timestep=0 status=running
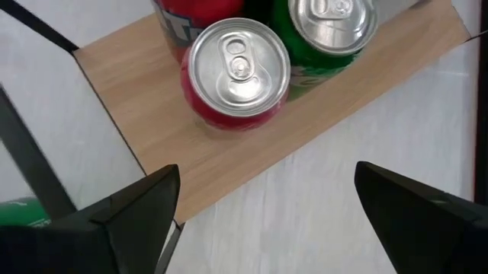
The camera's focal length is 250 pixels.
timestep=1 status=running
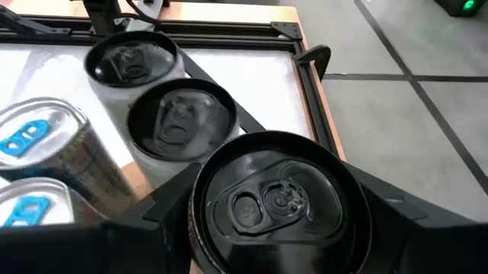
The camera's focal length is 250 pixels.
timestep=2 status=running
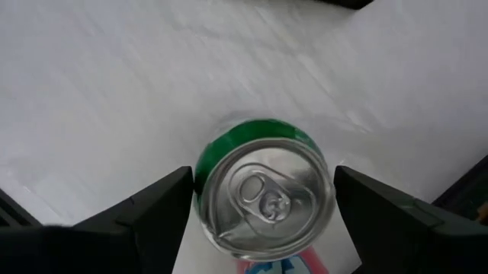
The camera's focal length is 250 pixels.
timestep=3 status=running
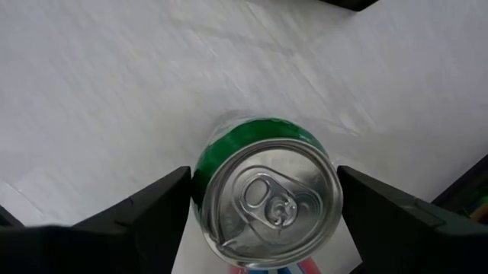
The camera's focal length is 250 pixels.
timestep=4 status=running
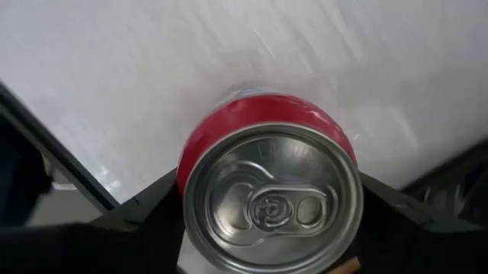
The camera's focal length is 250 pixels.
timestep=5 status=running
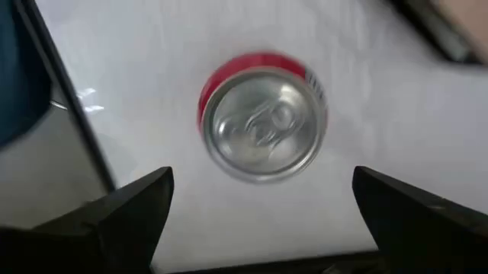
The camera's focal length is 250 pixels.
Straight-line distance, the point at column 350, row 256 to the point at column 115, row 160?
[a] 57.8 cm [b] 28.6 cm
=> [b]
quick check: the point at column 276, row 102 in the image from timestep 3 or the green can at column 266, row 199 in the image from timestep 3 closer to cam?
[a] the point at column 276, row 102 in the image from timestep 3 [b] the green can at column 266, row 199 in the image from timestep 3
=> [b]
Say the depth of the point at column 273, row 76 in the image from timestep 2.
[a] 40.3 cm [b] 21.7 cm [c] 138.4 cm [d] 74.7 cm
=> [b]
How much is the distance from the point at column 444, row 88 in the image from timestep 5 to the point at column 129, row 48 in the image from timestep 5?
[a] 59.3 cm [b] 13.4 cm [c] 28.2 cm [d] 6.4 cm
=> [c]
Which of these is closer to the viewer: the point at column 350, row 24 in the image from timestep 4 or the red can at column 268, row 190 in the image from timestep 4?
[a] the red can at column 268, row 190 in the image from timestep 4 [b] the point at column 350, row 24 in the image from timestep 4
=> [a]
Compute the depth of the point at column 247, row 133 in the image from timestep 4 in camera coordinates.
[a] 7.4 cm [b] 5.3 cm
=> [a]
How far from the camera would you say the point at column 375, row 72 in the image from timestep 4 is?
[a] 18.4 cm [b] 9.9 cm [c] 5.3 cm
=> [a]
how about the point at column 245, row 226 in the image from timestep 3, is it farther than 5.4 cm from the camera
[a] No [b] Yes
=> [b]
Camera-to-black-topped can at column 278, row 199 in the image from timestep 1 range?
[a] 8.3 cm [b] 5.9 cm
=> [a]
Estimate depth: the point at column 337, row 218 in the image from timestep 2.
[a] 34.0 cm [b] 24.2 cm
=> [b]
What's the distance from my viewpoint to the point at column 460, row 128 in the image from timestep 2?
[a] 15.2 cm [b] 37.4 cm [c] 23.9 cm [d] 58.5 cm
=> [c]
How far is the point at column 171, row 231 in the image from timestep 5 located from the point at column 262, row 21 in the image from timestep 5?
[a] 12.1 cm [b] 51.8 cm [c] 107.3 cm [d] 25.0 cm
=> [d]
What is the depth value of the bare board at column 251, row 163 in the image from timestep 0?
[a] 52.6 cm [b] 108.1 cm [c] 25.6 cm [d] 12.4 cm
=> [c]
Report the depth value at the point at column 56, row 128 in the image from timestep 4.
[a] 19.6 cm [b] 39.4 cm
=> [a]
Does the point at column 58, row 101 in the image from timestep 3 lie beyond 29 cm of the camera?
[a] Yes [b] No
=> [b]
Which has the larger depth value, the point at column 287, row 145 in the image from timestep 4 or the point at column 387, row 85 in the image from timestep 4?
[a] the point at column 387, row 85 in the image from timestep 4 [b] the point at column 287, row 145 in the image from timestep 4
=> [a]
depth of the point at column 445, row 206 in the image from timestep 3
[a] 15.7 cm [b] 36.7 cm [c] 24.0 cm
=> [c]
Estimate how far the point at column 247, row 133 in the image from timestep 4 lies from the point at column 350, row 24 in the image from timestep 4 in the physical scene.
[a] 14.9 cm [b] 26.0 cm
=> [a]
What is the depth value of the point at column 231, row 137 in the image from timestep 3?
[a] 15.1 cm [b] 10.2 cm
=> [b]
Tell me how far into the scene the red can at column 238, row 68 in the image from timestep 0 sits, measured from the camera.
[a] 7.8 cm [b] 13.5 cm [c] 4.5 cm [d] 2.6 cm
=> [b]
